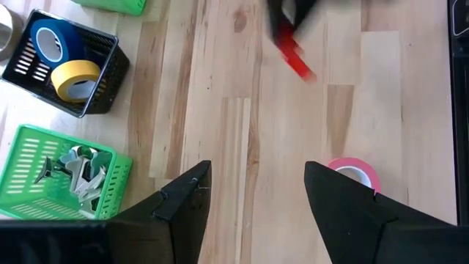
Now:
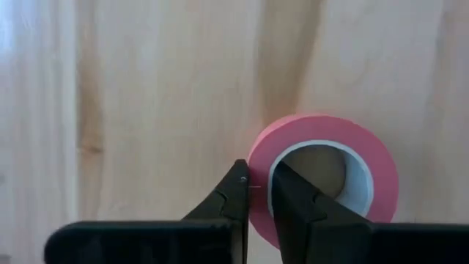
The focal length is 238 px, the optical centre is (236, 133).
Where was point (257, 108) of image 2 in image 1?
[326, 143]
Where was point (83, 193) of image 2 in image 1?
[248, 181]
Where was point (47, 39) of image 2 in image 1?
[237, 117]
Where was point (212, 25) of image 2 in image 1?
[306, 111]
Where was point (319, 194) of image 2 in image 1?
on the gripper
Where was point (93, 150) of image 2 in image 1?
[254, 162]
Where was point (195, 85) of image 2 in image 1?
[299, 134]
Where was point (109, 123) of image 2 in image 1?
[262, 150]
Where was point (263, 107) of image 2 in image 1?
[328, 142]
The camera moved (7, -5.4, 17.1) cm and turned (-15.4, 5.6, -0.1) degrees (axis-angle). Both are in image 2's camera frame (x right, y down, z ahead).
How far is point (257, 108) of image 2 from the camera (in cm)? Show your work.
Same point in image 1: (326, 143)
Lens distortion: small
Without the rotation = (326, 143) rotated by (15.4, -5.6, 0.1) degrees = (302, 79)
Shift in x = 302 - 257 = 45 px
Pixels from centre = 302 - 236 = 66 px
Depth = (focal length * move right - pixels from centre * move ahead) / shift = (238 * 7 - 66 * 17.1) / 45 = (1666 - 1128.6) / 45 = 537.4 / 45 = 11.9 cm
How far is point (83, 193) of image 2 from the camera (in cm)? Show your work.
Same point in image 1: (248, 181)
Lens distortion: small
Without the rotation = (248, 181) rotated by (15.4, -5.6, 0.1) degrees = (225, 116)
Shift in x = 225 - 83 = 142 px
Pixels from centre = 225 - 236 = -11 px
Depth = (focal length * move right - pixels from centre * move ahead) / shift = (238 * 7 - (-11) * 17.1) / 142 = (1666 - (-188.1)) / 142 = 1854.1 / 142 = 13.1 cm
